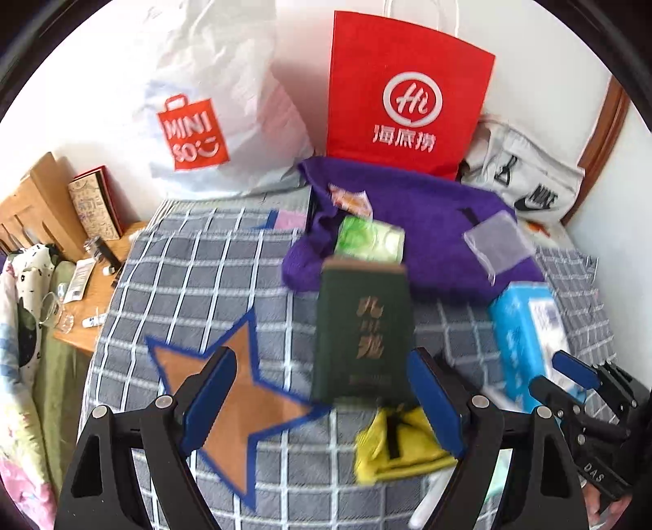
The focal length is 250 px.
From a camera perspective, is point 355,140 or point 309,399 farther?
point 355,140

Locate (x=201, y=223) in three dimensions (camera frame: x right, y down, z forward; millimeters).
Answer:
(-165, -82, 307)

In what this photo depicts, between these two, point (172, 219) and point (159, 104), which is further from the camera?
point (172, 219)

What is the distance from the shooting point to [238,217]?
1.045 ft

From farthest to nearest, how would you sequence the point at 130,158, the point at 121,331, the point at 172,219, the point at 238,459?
the point at 130,158 > the point at 172,219 > the point at 121,331 > the point at 238,459

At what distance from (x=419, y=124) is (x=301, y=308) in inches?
11.83

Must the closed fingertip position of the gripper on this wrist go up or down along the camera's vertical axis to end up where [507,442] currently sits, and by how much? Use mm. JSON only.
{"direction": "down", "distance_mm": 18}

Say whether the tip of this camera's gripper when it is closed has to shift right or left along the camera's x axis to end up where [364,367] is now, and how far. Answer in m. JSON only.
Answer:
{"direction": "right", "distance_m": 0.030}

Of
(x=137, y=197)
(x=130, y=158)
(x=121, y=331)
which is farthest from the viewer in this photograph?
(x=137, y=197)

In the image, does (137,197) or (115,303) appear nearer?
(115,303)

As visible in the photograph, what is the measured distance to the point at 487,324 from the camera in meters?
0.257

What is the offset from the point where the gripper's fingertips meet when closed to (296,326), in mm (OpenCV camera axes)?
(-25, 8, 113)

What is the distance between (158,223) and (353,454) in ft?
1.231

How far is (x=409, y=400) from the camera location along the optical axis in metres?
0.157

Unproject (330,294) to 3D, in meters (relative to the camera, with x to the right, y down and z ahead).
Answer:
(0.007, 0.009, 0.201)

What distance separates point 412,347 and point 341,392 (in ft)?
0.212

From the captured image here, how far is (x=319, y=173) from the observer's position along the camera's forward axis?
0.329m

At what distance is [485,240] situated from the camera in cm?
31.4

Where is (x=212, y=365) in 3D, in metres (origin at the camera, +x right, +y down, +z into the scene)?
(-0.044, 0.033, 0.090)

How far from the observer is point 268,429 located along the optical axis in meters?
0.191

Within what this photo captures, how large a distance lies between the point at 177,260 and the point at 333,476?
294 millimetres

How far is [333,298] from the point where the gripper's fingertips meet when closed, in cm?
7.2

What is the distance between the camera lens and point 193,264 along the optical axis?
0.278m

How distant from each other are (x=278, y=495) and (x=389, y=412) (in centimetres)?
12.4

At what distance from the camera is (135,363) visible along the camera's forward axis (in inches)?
7.97

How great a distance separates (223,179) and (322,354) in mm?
256

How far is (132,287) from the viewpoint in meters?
0.249
